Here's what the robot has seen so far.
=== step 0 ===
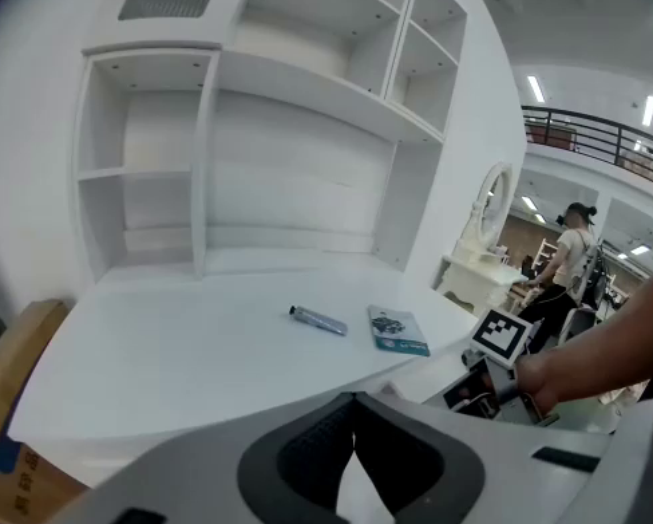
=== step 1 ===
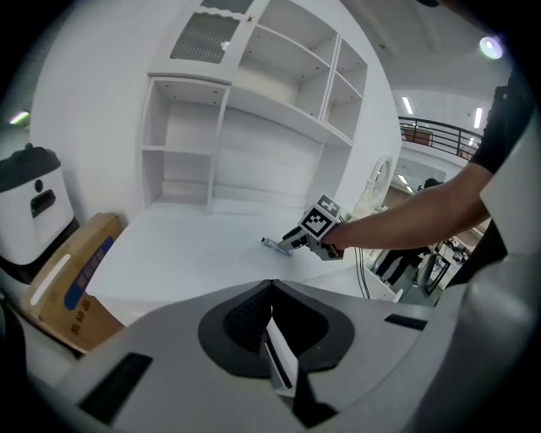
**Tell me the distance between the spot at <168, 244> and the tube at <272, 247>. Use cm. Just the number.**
32.0

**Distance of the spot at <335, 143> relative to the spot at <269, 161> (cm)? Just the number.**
44.2

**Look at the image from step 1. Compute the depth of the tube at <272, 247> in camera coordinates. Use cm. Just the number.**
42.1

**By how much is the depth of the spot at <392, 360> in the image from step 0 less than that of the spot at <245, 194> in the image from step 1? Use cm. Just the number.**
45.5

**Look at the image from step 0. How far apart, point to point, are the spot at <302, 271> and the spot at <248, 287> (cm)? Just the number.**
18.2

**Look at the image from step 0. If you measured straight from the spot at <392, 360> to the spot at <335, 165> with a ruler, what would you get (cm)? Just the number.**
69.7

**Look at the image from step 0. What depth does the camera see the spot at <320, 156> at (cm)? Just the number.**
71.3

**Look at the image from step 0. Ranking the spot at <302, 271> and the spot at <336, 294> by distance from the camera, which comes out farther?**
spot at <302, 271>

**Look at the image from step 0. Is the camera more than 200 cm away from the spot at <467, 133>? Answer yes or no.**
No

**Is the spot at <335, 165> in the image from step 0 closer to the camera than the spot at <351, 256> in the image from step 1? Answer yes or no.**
No

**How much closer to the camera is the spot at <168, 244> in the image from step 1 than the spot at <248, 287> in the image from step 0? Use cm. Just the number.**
15.5

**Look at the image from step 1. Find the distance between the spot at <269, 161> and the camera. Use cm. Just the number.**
74.1

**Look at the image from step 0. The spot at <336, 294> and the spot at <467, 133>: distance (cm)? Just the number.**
128.8

